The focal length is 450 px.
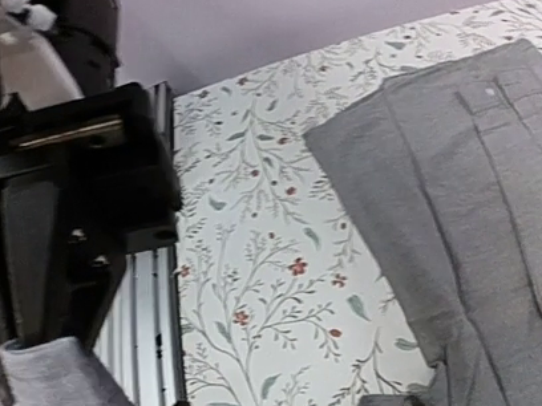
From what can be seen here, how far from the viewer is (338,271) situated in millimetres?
440

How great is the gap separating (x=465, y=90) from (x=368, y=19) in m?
0.253

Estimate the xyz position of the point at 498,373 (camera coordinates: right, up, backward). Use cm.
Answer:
(19.0, -14.5, -33.0)

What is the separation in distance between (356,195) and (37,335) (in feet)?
1.331

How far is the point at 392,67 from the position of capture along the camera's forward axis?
1.941ft

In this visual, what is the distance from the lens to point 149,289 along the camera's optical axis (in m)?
0.493

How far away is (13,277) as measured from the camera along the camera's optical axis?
4.61 inches

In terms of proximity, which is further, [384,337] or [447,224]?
[447,224]

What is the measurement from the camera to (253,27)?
2.221 ft

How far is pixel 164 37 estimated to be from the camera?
26.25 inches

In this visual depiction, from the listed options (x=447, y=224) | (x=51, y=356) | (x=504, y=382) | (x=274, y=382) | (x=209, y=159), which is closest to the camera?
(x=51, y=356)

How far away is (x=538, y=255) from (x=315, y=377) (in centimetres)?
23.7

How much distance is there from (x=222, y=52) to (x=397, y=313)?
0.502 metres

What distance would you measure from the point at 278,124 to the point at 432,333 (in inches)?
13.22

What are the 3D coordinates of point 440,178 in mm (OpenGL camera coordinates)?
(180, 26, -460)

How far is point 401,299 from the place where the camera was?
1.311 feet

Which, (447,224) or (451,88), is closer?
(447,224)

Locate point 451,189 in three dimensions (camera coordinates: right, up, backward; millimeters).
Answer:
(188, 14, -449)

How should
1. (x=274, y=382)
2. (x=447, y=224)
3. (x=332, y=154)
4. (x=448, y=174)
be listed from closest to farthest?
(x=274, y=382), (x=447, y=224), (x=448, y=174), (x=332, y=154)

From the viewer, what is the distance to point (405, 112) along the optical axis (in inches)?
20.95

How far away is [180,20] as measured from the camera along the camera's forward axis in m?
0.648

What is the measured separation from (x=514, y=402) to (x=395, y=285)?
15.6 centimetres
